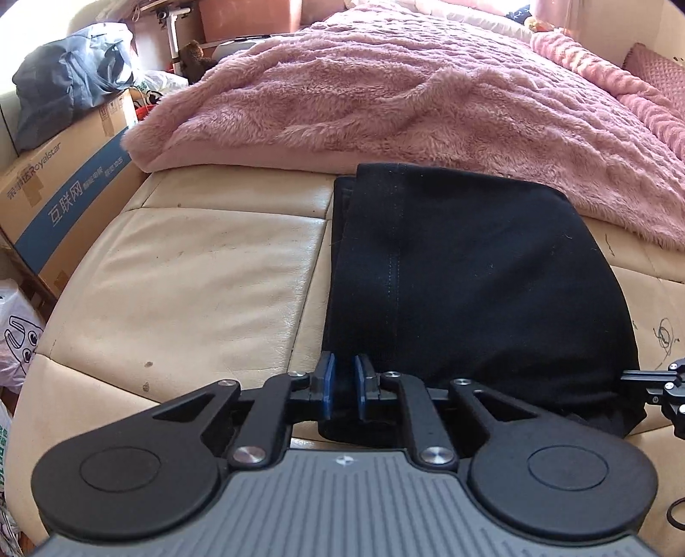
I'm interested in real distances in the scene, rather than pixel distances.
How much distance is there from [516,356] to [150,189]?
354 mm

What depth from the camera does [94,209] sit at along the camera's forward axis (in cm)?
78.2

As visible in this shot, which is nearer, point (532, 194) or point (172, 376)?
point (172, 376)

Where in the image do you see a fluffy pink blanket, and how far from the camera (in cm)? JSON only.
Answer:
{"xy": [407, 99], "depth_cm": 29.6}

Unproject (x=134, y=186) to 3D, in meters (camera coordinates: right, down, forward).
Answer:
(-0.774, -0.371, 0.961)

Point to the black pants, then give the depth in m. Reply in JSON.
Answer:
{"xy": [471, 279], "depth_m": 0.177}

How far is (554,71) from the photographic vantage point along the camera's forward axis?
2.476 ft

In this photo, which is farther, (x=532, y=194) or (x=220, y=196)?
(x=220, y=196)

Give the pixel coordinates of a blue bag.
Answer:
(73, 82)

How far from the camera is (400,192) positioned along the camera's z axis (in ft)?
0.710

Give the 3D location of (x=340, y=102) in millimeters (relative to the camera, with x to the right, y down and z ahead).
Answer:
(-3, -195, 300)

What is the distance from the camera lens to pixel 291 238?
0.243 metres

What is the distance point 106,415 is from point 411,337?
0.190 metres

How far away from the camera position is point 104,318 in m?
0.189

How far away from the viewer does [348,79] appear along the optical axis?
0.315 metres

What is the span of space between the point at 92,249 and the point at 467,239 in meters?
0.320

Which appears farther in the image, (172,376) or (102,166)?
(102,166)

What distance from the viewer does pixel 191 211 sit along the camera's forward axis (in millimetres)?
261

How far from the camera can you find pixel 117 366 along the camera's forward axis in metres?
0.167

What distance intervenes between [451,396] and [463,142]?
0.962 ft
